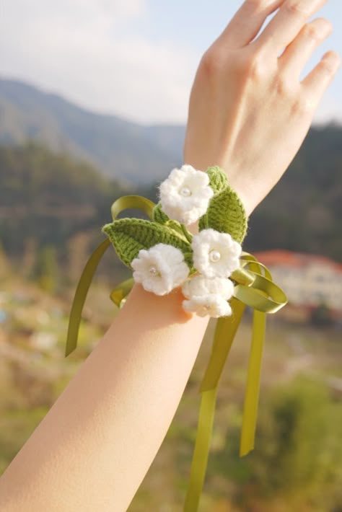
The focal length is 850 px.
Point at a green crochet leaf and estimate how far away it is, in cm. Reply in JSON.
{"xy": [143, 238], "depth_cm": 50.0}
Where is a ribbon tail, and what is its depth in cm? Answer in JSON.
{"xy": [252, 384], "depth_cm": 56.7}
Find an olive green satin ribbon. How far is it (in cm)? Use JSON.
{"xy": [94, 266], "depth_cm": 57.1}
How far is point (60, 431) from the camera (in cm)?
44.2
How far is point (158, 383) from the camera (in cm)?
44.9
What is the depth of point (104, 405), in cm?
44.3
